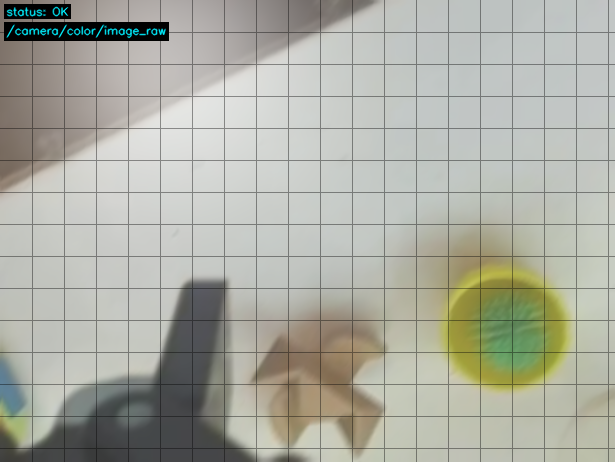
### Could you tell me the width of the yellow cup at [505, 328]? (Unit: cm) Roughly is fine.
6 cm

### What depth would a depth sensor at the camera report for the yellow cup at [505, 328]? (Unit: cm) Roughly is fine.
45 cm

